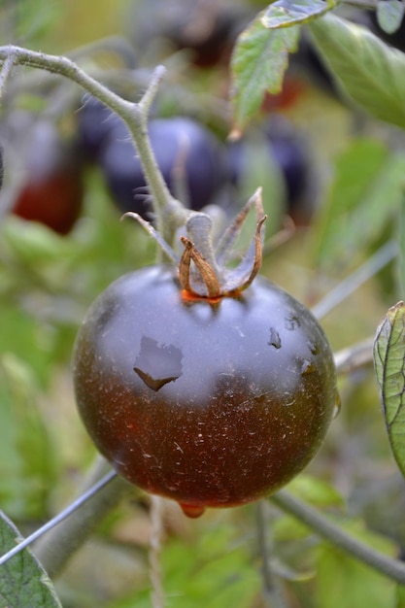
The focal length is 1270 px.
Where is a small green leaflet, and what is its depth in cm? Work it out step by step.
Location: (258, 67)
Edges: (234, 130), (274, 30)
Apparent size = √((274 - 234)² + (130 - 30)²) = 108 px
Real size ≈ 2.3 cm
Depth = focal length · real size / apparent size = 1270 · 2.3 / 108 = 27.0 cm
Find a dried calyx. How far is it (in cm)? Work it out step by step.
Location: (213, 255)
Edges: (172, 260), (262, 244)
Apparent size = √((262 - 172)² + (260 - 244)²) = 91 px
Real size ≈ 1.8 cm
Depth = focal length · real size / apparent size = 1270 · 1.8 / 91 = 25.1 cm
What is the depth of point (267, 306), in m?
0.25
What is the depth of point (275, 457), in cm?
24.3
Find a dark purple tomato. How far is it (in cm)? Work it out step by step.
Location: (203, 388)
Edges: (75, 352), (327, 423)
Apparent size = √((327 - 75)² + (423 - 352)²) = 262 px
Real size ≈ 5.0 cm
Depth = focal length · real size / apparent size = 1270 · 5.0 / 262 = 24.2 cm
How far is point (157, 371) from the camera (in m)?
0.24
